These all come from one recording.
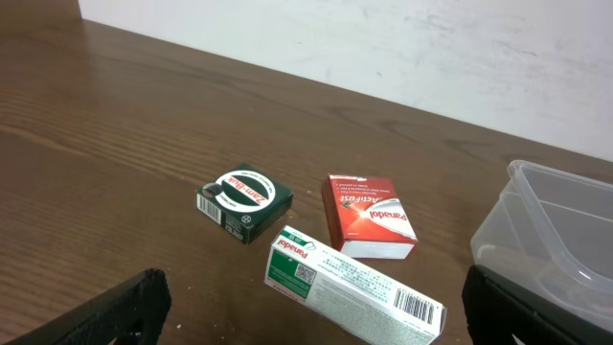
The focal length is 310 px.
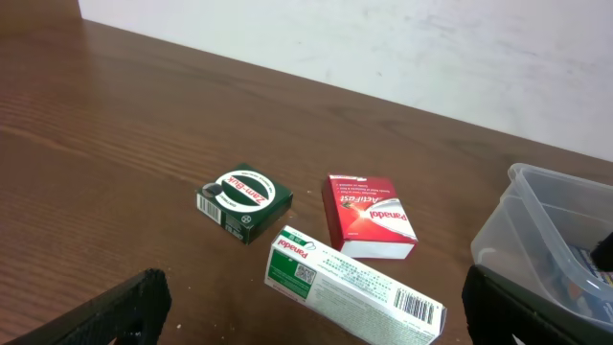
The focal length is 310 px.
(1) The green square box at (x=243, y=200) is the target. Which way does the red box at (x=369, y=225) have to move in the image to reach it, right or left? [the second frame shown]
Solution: left
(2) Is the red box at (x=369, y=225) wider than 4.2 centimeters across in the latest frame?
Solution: yes
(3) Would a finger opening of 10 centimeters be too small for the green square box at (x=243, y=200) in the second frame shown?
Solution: no
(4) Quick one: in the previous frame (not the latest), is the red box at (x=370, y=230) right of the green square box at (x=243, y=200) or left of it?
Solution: right
